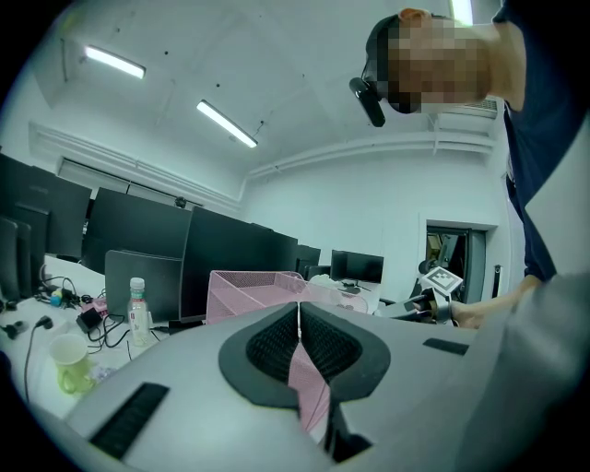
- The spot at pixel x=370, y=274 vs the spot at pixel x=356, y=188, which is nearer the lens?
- Between the spot at pixel x=370, y=274 and the spot at pixel x=356, y=188, the one more in the foreground is the spot at pixel x=370, y=274.
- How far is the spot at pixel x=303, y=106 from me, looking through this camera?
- The estimated depth of the spot at pixel x=303, y=106 from the camera is 1.73 m.
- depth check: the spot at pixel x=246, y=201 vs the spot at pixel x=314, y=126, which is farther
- Looking at the spot at pixel x=246, y=201 and the spot at pixel x=314, y=126, the one further back is the spot at pixel x=246, y=201.
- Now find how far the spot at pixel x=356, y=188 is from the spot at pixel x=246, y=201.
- The actual distance between the spot at pixel x=246, y=201 and the spot at pixel x=356, y=188 is close to 2.75 m.
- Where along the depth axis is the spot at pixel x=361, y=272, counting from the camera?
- From the lens, the spot at pixel x=361, y=272 is about 1.63 m away.
